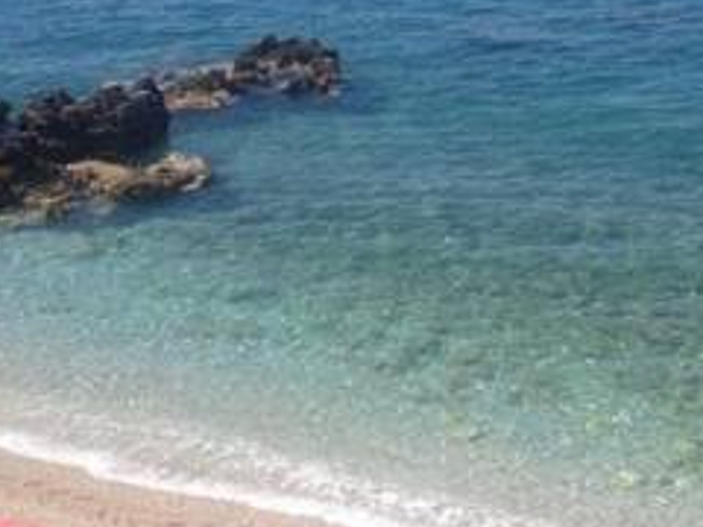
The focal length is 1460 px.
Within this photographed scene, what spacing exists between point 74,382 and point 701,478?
414 inches

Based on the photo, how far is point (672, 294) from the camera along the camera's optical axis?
2634 centimetres

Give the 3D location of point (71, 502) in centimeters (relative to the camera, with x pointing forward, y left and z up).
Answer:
(2105, 389, -331)

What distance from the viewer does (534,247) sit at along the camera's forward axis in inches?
1139

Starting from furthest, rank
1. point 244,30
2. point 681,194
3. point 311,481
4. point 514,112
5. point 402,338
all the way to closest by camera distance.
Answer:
point 244,30
point 514,112
point 681,194
point 402,338
point 311,481

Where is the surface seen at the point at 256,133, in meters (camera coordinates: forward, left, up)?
(37.48, 2.43, 3.36)

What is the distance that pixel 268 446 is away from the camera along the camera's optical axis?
22515 mm

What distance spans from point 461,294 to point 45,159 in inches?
503

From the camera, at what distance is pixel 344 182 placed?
1316 inches

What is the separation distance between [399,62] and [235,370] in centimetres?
2062

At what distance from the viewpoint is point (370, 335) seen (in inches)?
1007

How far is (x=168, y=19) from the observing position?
5091 cm

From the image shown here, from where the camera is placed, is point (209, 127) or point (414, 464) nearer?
point (414, 464)

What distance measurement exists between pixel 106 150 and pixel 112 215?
158 inches

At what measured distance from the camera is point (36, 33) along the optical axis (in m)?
50.0

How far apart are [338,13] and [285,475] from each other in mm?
31123

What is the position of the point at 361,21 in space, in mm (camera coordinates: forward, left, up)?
(48965, -346, 8182)

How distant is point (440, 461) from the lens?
71.1 ft

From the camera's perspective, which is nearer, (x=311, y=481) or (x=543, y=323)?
(x=311, y=481)

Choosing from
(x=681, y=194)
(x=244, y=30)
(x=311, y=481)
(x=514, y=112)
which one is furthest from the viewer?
(x=244, y=30)

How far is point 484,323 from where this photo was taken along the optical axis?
84.4ft

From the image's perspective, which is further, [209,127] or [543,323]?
[209,127]

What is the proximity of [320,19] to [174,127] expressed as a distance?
1291cm
